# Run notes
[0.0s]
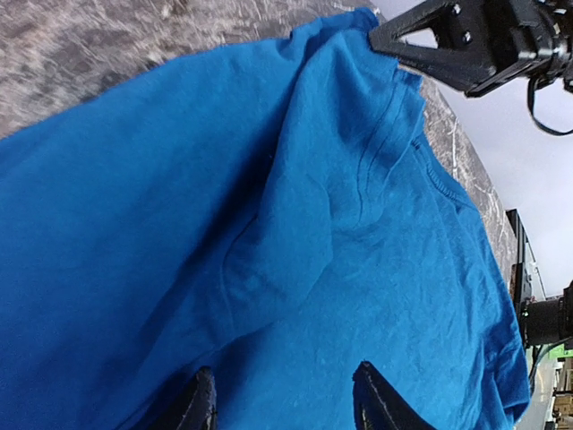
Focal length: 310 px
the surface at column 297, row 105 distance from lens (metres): 0.13
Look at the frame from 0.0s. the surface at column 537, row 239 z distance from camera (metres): 0.45
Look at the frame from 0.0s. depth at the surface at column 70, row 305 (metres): 0.08
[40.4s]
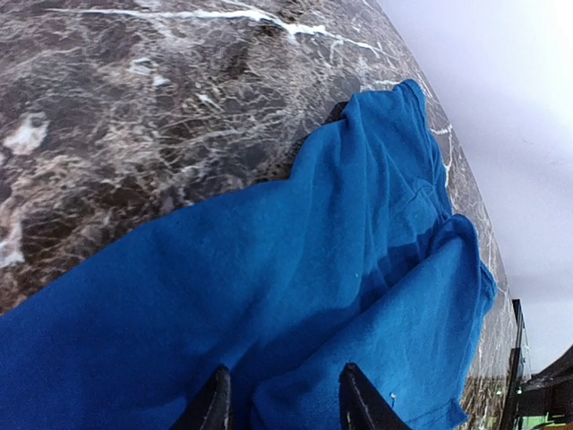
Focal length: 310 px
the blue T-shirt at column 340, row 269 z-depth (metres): 0.14
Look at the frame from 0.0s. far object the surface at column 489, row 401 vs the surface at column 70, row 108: surface at column 489, row 401
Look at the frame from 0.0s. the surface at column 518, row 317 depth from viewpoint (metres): 0.31
